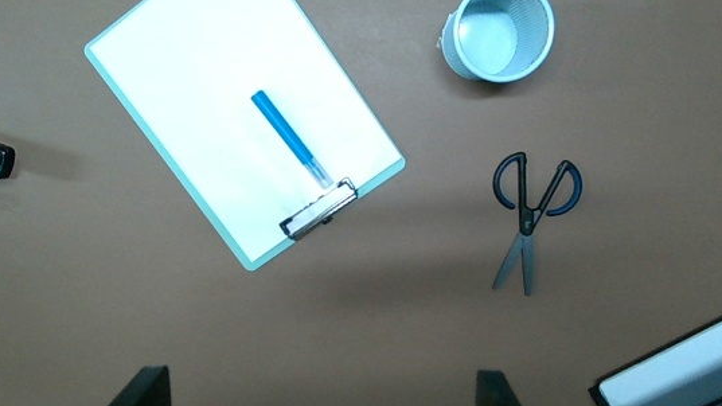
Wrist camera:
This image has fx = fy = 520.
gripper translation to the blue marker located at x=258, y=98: left 9.6 centimetres, up 11.6 centimetres and forward 40.9 centimetres
